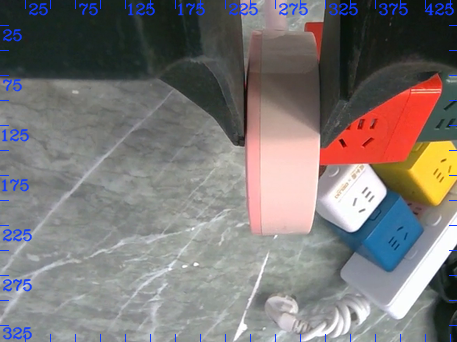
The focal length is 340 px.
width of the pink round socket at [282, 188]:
27 mm
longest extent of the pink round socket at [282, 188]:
86 mm
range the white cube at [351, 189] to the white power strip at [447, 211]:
115 mm
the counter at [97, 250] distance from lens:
287 mm
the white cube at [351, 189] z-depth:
301 mm
